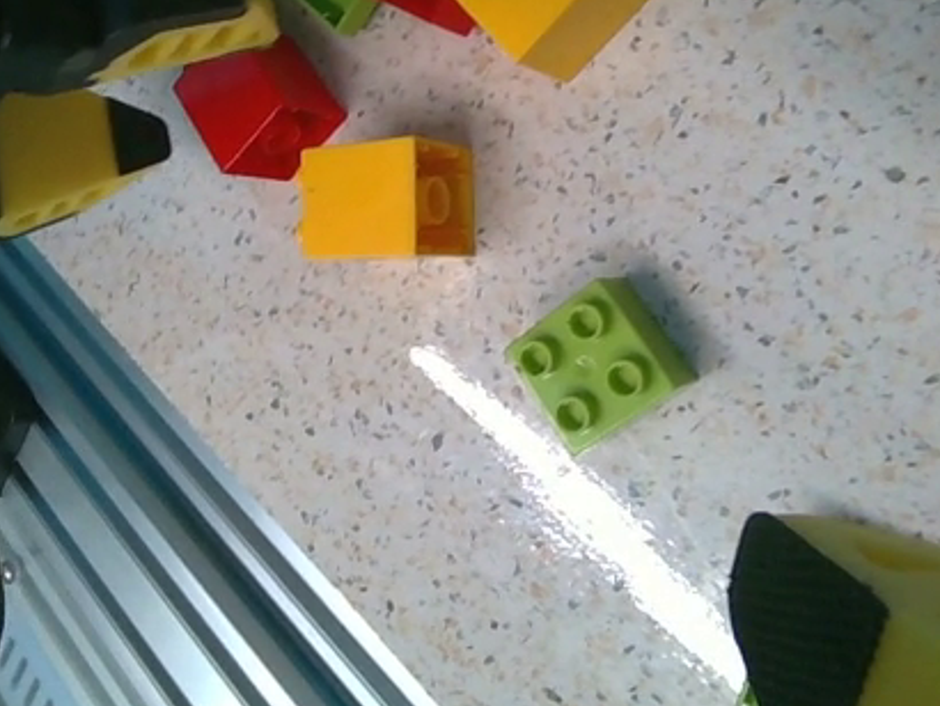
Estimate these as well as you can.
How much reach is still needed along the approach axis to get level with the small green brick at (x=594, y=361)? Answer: 11.1 centimeters
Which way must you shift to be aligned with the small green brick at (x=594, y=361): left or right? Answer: Right
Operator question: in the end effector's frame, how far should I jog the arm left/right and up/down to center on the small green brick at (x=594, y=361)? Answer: Right 5.7 centimeters; down 5.2 centimeters
